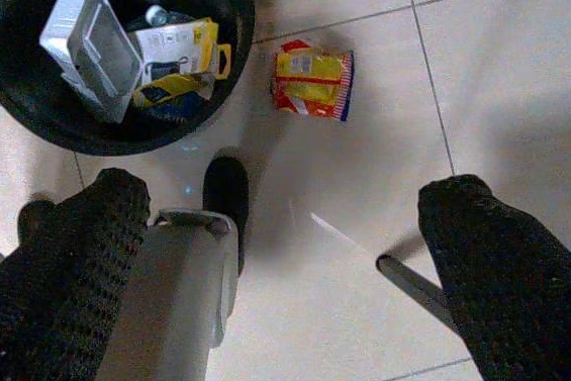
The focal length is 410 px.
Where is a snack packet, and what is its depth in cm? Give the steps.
Pixel: (313, 79)
Opposite edges: (274, 73), (351, 85)
Size in the image = √((351 - 274)² + (85 - 73)²) = 78 px
Physical size ≈ 11.2 cm
Distance = focal length · physical size / size in the image = 410 · 11.2 / 78 = 58.9 cm
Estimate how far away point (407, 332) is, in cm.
61.8
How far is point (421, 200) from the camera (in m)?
0.103
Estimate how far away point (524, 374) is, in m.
0.066
